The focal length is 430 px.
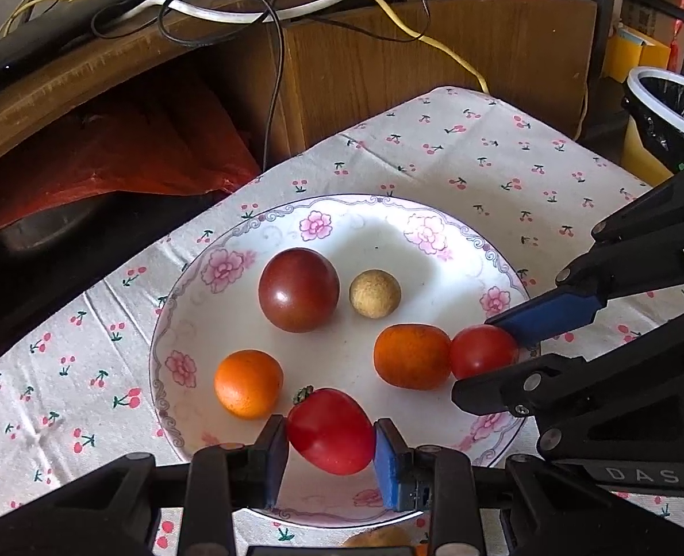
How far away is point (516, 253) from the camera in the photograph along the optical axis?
254mm

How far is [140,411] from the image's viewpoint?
20.0 centimetres

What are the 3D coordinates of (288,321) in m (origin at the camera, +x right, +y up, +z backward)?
(-0.026, -0.021, -0.206)

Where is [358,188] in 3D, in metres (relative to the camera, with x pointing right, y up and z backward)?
(0.012, 0.064, -0.303)

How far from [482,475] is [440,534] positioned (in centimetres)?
3.8

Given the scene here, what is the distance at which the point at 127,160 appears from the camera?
318 millimetres

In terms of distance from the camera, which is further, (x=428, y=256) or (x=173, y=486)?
(x=428, y=256)

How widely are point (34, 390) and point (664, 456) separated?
297 millimetres

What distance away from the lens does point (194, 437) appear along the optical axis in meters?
0.165

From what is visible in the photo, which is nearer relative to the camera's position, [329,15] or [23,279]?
[329,15]

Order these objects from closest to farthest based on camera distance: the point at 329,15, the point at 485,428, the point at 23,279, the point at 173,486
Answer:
the point at 173,486
the point at 485,428
the point at 329,15
the point at 23,279

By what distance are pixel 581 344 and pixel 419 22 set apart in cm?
29.1

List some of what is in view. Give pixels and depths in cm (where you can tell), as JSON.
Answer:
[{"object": "white floral plate", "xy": [385, 238], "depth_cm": 25.1}, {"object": "lined bin", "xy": [683, 112]}, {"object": "round red tomato", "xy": [481, 347], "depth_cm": 16.3}, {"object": "dark red tomato", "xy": [299, 290], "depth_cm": 20.2}, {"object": "small tan round fruit", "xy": [374, 294], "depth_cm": 21.1}, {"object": "oval red tomato", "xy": [327, 422], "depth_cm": 14.2}]

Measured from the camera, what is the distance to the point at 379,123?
0.344 metres

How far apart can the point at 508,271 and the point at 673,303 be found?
0.437 ft

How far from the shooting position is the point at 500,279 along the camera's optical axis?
207 millimetres

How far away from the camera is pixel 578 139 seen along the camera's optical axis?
22.28 inches

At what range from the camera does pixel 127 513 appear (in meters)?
0.061
